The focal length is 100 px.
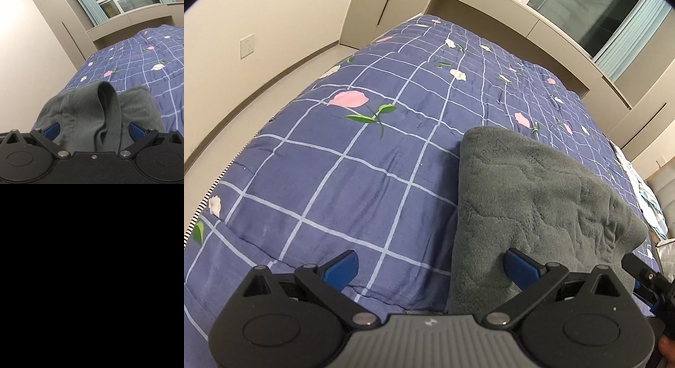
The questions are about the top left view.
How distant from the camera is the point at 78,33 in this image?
154.1 cm

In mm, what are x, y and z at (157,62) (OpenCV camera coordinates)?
(241, -111, 328)

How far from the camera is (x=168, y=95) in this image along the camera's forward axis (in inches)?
7.64

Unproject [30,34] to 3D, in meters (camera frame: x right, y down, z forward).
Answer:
(-0.936, -0.888, 1.227)

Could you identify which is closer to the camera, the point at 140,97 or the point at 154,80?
the point at 140,97

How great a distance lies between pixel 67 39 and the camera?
5.420 ft

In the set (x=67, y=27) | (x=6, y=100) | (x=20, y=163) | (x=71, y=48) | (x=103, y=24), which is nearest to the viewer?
(x=20, y=163)

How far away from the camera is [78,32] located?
153.2cm

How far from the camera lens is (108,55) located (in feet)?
2.459

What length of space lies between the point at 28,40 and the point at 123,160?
1.686 m

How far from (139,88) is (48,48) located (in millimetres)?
1681

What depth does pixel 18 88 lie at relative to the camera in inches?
39.80

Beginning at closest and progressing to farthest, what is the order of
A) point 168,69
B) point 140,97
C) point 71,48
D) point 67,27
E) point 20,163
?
point 20,163
point 140,97
point 168,69
point 67,27
point 71,48

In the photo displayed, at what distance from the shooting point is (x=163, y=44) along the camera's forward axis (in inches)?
16.28

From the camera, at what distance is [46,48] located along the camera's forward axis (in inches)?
58.09

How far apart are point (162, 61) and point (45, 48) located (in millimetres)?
1613

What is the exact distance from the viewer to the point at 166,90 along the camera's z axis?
0.687ft

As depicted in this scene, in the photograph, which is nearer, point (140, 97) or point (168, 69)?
point (140, 97)

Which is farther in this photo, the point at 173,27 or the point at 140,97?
the point at 173,27

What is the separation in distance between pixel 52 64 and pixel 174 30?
158.8 cm

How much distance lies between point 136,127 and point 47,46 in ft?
5.756

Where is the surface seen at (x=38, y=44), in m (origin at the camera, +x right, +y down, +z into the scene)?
(-0.812, -0.732, 1.350)

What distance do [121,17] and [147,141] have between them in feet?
5.414
